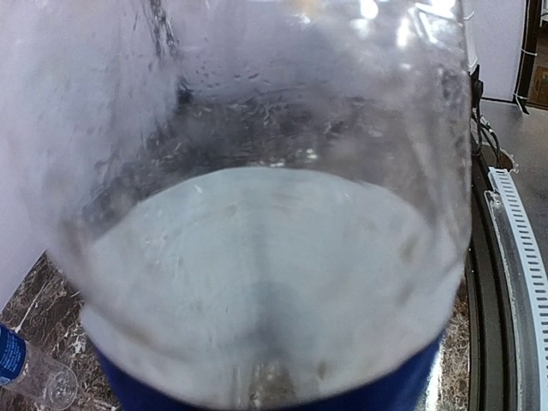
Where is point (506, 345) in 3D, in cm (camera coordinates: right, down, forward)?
(25.3, 14.7, 21.4)

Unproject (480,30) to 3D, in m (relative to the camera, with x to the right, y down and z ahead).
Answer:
(0.527, -0.433, 0.500)

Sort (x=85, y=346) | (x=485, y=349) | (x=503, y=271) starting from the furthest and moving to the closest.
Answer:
(x=85, y=346), (x=503, y=271), (x=485, y=349)

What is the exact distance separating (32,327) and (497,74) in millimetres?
1130

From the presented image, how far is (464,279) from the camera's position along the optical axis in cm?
28.8

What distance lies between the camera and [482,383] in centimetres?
19.9

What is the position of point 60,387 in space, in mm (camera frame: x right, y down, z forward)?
(-266, 234, 263)

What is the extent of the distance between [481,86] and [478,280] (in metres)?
0.35

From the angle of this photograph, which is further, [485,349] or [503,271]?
[503,271]

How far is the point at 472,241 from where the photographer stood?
0.32 meters

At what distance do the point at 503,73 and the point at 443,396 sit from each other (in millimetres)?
766

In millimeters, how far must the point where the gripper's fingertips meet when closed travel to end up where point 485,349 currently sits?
278

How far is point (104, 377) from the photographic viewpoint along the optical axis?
275 millimetres

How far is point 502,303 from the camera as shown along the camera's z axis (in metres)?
0.25

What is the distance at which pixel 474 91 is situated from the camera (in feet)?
1.30

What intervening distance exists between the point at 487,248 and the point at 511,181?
0.17 metres

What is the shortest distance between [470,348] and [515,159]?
388mm

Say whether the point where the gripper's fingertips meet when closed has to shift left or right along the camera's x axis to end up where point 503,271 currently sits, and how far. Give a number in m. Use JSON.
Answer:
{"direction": "right", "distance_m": 0.289}

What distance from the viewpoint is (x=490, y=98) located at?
59.3 cm

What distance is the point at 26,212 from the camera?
0.45 metres

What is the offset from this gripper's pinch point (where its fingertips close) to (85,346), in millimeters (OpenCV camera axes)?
(-245, 133, 218)

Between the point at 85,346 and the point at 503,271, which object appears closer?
the point at 503,271

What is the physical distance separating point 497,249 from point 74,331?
0.59m

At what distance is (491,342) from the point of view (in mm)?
223

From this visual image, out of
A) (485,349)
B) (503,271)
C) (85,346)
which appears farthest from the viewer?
(85,346)
